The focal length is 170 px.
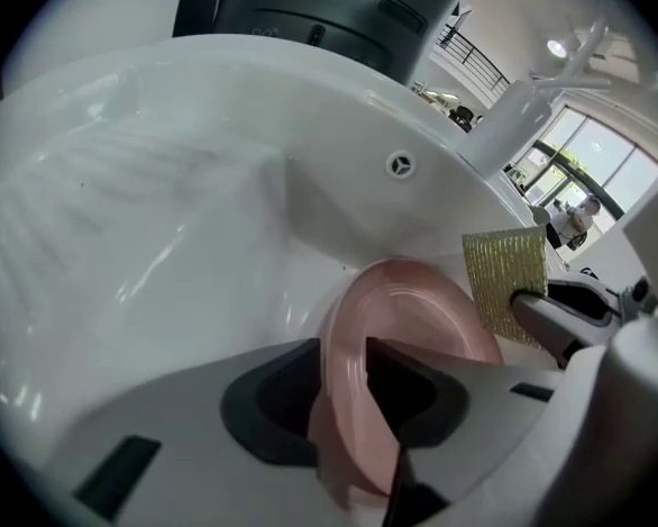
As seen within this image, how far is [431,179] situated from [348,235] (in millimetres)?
104

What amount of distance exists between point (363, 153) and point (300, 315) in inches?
5.97

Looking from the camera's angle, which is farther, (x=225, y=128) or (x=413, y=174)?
(x=413, y=174)

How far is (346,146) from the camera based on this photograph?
0.125 m

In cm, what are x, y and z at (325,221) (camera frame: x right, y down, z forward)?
(-0.4, -4.4, 17.3)

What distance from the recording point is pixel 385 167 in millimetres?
134

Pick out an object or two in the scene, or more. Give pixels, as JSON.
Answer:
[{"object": "sink", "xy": [192, 232]}, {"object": "plate", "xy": [417, 309]}]

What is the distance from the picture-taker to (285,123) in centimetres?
11.2

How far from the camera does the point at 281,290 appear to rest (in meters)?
0.144

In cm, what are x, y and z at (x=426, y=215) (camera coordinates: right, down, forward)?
(10.5, -5.2, 16.1)

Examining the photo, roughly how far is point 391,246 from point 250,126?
7.43 inches

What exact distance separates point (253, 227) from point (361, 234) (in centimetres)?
11.3

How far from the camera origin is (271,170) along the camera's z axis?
0.123 m

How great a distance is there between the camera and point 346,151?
127mm

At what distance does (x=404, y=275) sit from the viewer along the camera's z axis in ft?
0.551

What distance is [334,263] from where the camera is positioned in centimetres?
18.6

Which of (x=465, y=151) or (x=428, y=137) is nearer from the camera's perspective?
(x=428, y=137)
